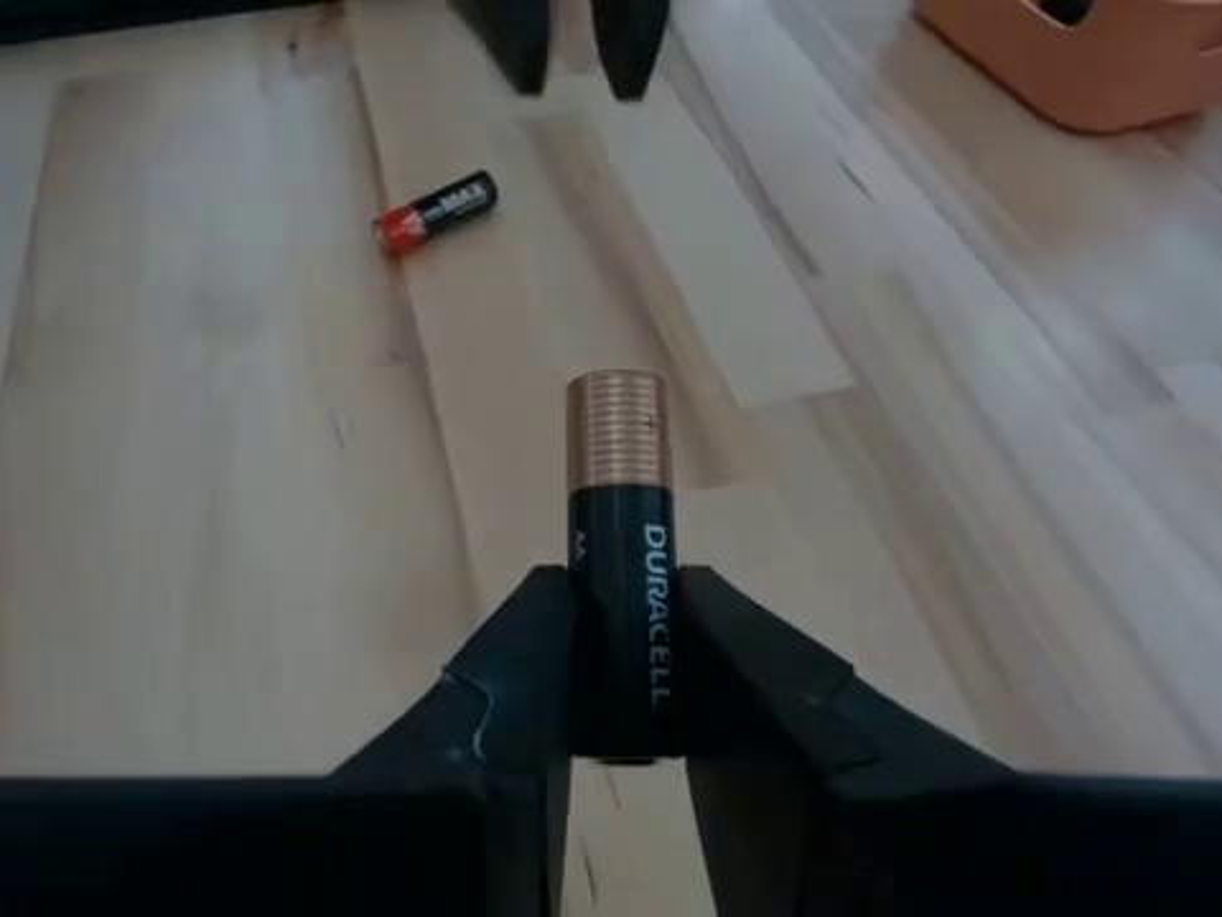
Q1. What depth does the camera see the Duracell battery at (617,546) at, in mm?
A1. About 99 mm

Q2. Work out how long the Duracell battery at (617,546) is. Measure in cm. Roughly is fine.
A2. About 5 cm

